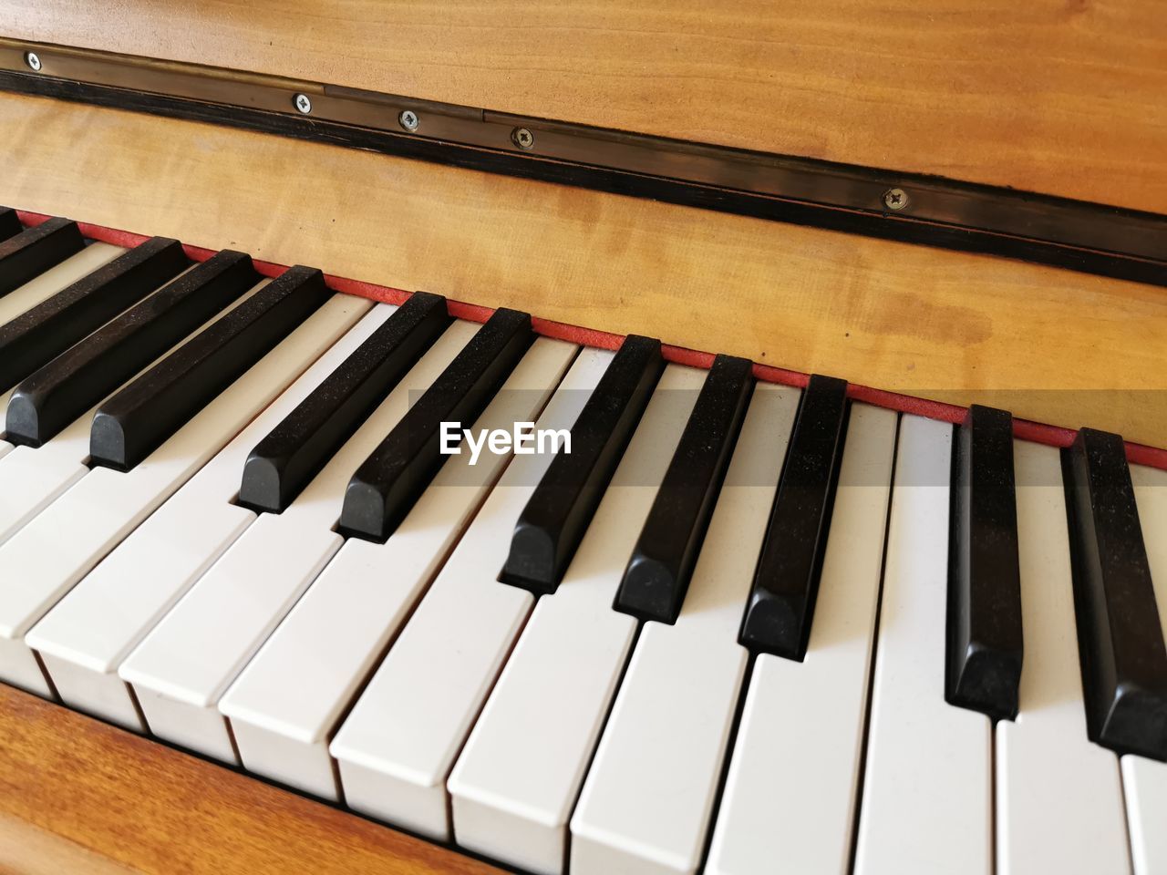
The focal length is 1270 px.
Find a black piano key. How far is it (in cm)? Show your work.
Position in the image: (983, 569)
Edge pixels: (983, 407), (985, 713)
Size in pixels = sqrt((985 - 983)**2 + (713 - 407)**2) = 306 px
Physical size ~ 7.5 cm
Depth = focal length * physical size / size in pixels = 1270 * 7.5 / 306 = 31.1 cm
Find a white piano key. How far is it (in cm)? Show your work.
Position in the image: (449, 653)
Edge pixels: (371, 815), (588, 353)
Size in pixels = sqrt((588 - 371)**2 + (815 - 353)**2) = 510 px
Physical size ~ 11.7 cm
Depth = focal length * physical size / size in pixels = 1270 * 11.7 / 510 = 29.1 cm
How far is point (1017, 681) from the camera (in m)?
0.289
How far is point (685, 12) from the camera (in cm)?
34.5
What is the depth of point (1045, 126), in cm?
32.8
